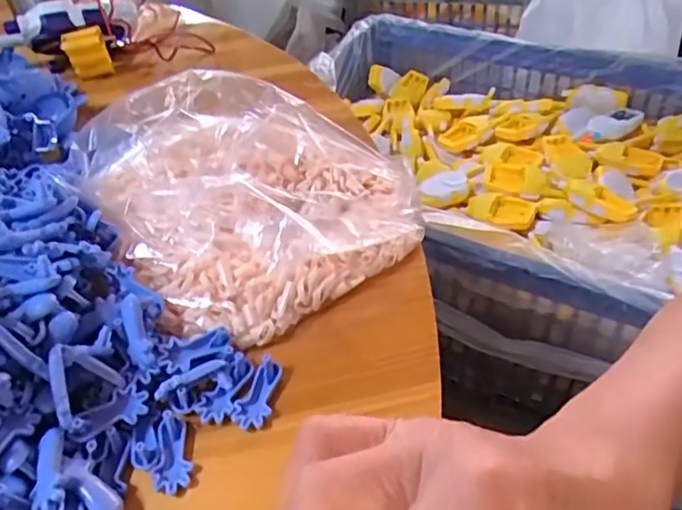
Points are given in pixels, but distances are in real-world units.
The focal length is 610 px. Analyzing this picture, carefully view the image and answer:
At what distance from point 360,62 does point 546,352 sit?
2.673ft

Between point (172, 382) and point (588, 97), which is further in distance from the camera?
point (588, 97)

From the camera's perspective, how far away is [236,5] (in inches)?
54.30

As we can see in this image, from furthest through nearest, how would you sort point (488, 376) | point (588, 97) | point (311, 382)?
point (588, 97) → point (488, 376) → point (311, 382)

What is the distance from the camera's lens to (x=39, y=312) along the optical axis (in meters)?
0.311

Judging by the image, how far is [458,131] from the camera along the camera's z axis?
119.0cm

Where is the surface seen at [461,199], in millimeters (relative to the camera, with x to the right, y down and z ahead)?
(208, -96, 1055)

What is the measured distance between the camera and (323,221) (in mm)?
366

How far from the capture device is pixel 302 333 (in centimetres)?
35.5

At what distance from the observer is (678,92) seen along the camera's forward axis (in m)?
1.137

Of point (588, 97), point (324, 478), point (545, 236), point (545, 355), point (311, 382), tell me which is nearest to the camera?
point (324, 478)

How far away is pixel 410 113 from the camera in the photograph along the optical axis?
1296 millimetres

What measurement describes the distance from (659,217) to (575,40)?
0.701 meters

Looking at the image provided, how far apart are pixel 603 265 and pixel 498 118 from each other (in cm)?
46.7

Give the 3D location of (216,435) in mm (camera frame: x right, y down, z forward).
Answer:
(-64, 93, 313)

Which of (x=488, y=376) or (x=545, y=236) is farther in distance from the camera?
(x=488, y=376)

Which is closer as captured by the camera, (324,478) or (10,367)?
(324,478)

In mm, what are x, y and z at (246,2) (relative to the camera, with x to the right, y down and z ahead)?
(-215, -572, 1377)

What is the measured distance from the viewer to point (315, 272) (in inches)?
14.39

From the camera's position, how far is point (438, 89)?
1401mm

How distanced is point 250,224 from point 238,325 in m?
0.060

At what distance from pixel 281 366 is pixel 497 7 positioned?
1.487 meters

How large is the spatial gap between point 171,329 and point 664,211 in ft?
3.016
